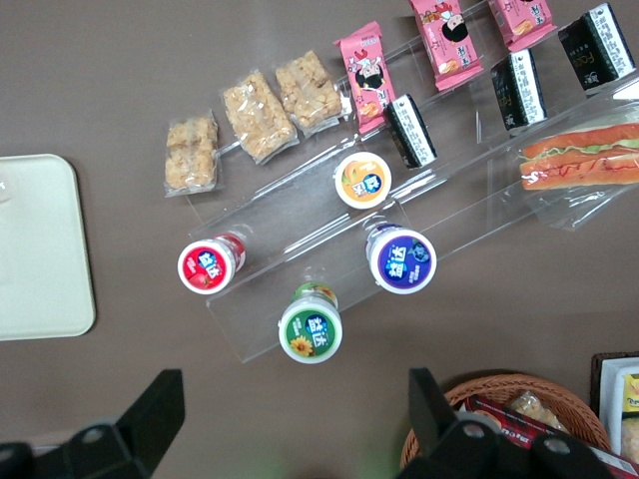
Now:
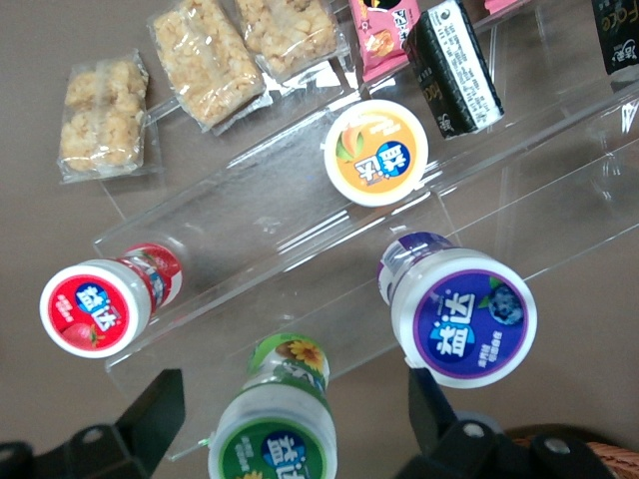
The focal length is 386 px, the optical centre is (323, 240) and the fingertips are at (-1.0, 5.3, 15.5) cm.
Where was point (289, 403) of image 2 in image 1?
[318, 304]
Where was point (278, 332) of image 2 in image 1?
[308, 283]
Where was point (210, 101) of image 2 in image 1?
[261, 144]
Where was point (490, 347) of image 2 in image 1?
[414, 273]
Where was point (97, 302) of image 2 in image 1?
[209, 262]
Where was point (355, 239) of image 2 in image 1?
[352, 228]
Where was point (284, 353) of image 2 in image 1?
[312, 290]
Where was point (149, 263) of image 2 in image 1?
[231, 244]
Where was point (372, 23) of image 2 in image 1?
[364, 97]
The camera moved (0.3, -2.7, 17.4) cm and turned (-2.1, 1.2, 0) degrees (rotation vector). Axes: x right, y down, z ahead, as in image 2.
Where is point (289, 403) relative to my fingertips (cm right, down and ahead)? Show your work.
Match in image 1: (318, 304)
Lens distortion: small
Without the rotation = (318, 304) rotated by (2.1, -1.2, 0) degrees = (310, 290)
Shift in y = 290 - 403 = -113 px
Pixels from centre = 290 - 240 = 50 px
Depth = (focal length × move down - pixels from centre × move ahead) / shift = (386 × (-2.7) - 50 × 17.4) / (-113) = (-1042.2 - 870) / (-113) = -1912.2 / (-113) = 16.9 cm
Right of the camera = (x - centre x) × depth / focal length = (289 - 323) × 16.9 / 386 = -1.5 cm
Down from the camera = (y - centre y) × depth / focal length = (403 - 240) × 16.9 / 386 = 7.1 cm
From the fingertips = (right, down, depth) - fingertips = (-1.5, 7.1, 16.9) - (-1.0, 5.3, 15.5) = (-0.5, 1.8, 1.4) cm
Between the fingers? no
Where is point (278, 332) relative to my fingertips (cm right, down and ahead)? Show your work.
Match in image 1: (308, 283)
Lens distortion: small
Without the rotation = (308, 283) rotated by (2.1, -1.2, 0) degrees = (300, 269)
Shift in y = 269 - 332 = -63 px
Pixels from centre = 269 - 240 = 29 px
Depth = (focal length × move down - pixels from centre × move ahead) / shift = (386 × (-2.7) - 29 × 17.4) / (-63) = (-1042.2 - 504.6) / (-63) = -1546.8 / (-63) = 24.6 cm
Right of the camera = (x - centre x) × depth / focal length = (278 - 323) × 24.6 / 386 = -2.9 cm
Down from the camera = (y - centre y) × depth / focal length = (332 - 240) × 24.6 / 386 = 5.9 cm
From the fingertips = (right, down, depth) - fingertips = (-2.9, 5.9, 24.6) - (-1.0, 5.3, 15.5) = (-1.9, 0.6, 9.1) cm
Between the fingers? no
